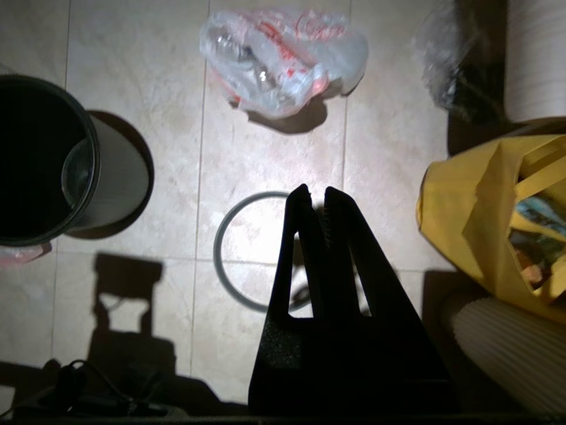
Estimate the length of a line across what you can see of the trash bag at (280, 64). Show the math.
Physical size ≈ 31.9 cm
Opposite edges: (209, 64), (365, 64)
Size in pixels = 365 - 209 = 156 px
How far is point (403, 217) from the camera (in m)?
0.80
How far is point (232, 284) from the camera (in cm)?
80.3
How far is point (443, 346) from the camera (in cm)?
79.3
